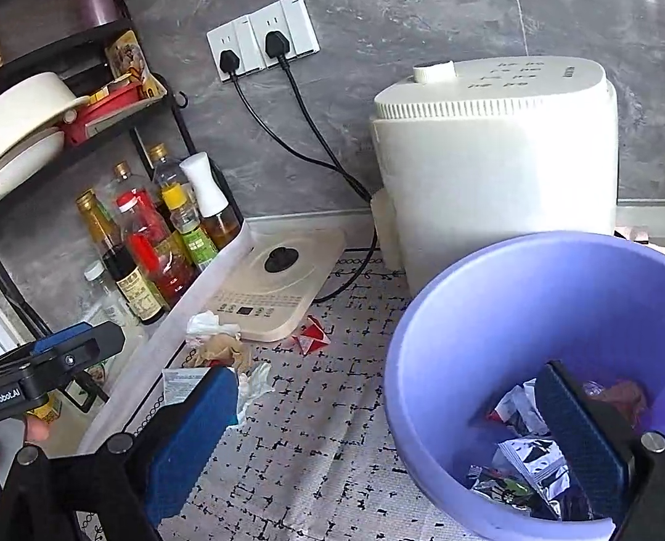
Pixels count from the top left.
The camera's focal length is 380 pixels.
**From where this photo was taken, how far away is the purple bucket located at (508, 327)? Reply in plain English.**
About 25.1 cm.

**What's the z-distance of point (271, 491) from the camera? Reply in plain English.**
About 31.3 cm from the camera.

**Does point (563, 134) lie beyond 30 cm of the camera? Reply YES or NO.**
NO

**checking depth order, point (277, 200) or point (418, 524) nearer the camera? Reply in plain English.**
That would be point (418, 524).

**What's the z-distance of point (208, 361) from the camera? Reply in plain English.**
Close to 42.7 cm.

**Given point (601, 43) and point (126, 197), return the one closer to the camera. Reply in plain English.**
The nearer one is point (601, 43).

